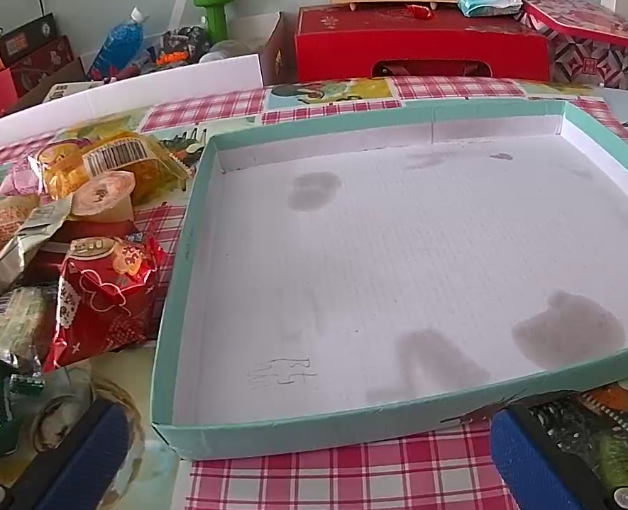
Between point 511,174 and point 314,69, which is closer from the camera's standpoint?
point 511,174

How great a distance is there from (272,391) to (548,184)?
228mm

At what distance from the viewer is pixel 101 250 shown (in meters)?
0.18

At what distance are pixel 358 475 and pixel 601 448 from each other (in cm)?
10.2

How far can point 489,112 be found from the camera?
0.32 m

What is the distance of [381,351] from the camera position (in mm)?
186

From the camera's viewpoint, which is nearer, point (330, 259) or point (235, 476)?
point (235, 476)

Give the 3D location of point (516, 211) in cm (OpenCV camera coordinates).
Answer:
(12.5, -2.8, 24.9)

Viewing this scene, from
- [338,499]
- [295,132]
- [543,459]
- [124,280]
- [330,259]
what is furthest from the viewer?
[295,132]

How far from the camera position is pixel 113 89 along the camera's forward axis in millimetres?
466

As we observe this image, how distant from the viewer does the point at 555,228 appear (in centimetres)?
23.2

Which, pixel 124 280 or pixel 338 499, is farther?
pixel 124 280

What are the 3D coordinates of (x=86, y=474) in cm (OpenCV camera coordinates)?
(-4.9, 4.7, 7.6)

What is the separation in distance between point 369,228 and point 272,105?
0.20 meters

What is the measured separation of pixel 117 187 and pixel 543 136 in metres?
0.33

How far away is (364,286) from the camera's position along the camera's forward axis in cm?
21.6

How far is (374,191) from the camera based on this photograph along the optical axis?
27.9 centimetres

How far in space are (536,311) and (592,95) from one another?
318 millimetres

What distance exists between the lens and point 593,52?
0.51m

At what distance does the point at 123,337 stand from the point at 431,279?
0.15 m

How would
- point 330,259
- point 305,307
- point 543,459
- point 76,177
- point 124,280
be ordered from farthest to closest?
point 76,177, point 330,259, point 305,307, point 124,280, point 543,459

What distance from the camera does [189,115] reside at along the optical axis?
40.5 cm

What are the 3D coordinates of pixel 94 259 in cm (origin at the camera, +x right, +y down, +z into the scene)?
(-9.8, 0.1, 17.8)
